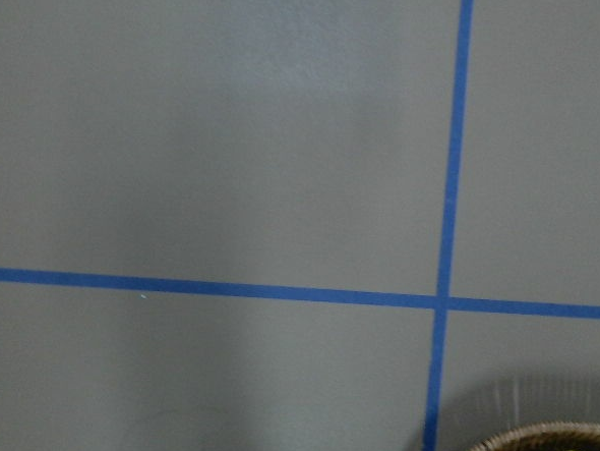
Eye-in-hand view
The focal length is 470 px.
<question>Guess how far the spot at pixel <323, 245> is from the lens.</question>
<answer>approximately 35.9 cm</answer>
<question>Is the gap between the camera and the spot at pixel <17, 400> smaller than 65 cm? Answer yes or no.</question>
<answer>yes</answer>
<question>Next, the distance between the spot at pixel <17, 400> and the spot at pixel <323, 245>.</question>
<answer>approximately 25.2 cm</answer>
